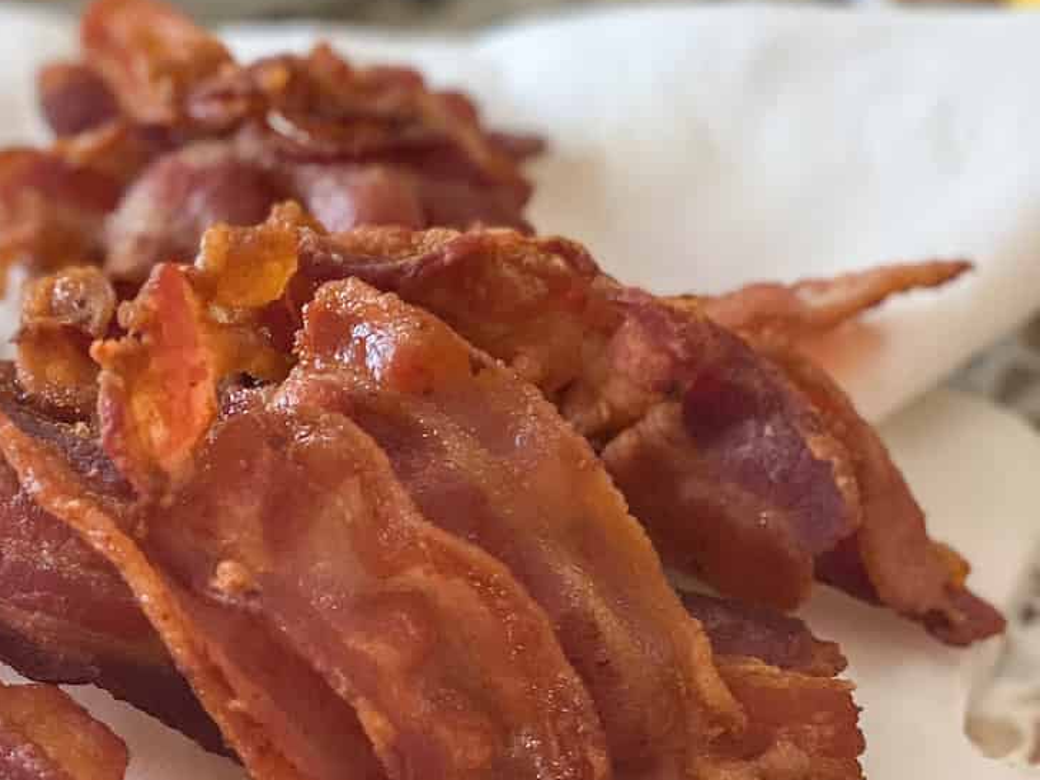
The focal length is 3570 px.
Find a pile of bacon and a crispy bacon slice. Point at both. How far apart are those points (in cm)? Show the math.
Pile of bacon: pixel (357, 505), depth ≈ 45.4 cm
Crispy bacon slice: pixel (655, 413), depth ≈ 49.3 cm
Gap in the image plane ≈ 4.4 cm
Depth gap = 49.3 - 45.4 = 3.9 cm
Straight-line distance = √(gap in the image plane² + depth gap²) = √(4.4² + 3.9²) = 5.9 cm
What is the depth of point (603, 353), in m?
0.50
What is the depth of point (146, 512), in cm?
45.5
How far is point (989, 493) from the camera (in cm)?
54.2
